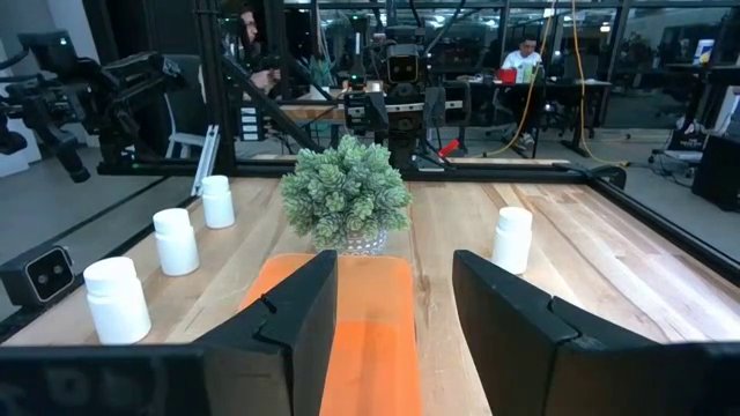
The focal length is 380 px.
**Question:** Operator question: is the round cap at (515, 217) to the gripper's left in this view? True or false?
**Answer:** false

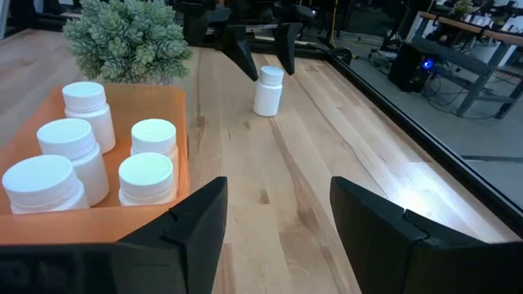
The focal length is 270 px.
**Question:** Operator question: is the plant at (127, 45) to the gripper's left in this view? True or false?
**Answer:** true

